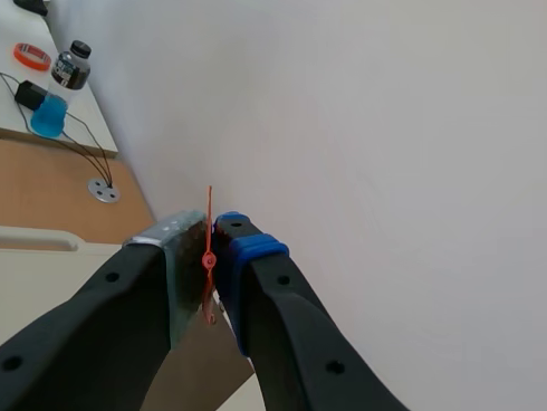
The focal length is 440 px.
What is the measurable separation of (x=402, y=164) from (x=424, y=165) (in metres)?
0.031

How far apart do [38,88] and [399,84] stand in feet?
2.579

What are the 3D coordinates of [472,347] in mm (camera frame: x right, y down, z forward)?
(242, 174, 534)

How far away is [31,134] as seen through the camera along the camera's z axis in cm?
91.5

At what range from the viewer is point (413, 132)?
1.970 feet

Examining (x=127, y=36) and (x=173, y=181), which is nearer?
(x=173, y=181)

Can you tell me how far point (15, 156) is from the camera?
85.6 cm

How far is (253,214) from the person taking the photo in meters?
0.788

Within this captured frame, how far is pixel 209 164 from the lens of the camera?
87.2 centimetres

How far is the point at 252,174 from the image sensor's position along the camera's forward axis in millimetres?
792

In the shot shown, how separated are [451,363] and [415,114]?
0.326 m

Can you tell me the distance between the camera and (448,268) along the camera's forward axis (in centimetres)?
56.1

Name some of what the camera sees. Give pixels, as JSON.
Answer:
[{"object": "orange handle", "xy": [209, 261]}]

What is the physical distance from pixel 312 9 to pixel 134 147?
0.552m

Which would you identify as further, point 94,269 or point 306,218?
point 306,218

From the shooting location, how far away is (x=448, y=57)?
0.575m

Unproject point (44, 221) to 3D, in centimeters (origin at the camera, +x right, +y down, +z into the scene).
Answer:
(-42.6, 3.0, 78.8)

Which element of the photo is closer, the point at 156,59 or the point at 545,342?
the point at 545,342
